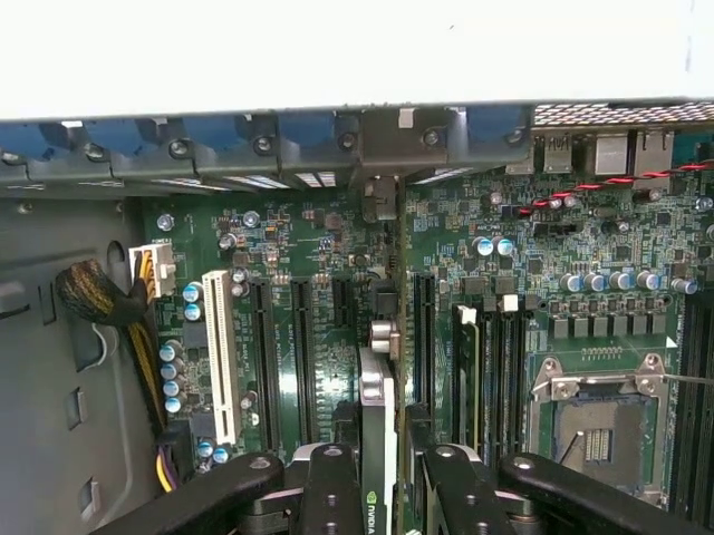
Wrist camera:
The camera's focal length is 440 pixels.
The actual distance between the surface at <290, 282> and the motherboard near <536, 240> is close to 126 millimetres.
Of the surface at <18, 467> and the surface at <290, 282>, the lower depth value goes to the surface at <18, 467>.
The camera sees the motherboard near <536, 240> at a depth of 222 millimetres.
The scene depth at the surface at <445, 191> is 217 millimetres.
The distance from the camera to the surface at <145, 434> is 220 millimetres.
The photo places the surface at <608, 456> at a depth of 240 millimetres.
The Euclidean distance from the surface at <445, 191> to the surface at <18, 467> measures 199 millimetres.
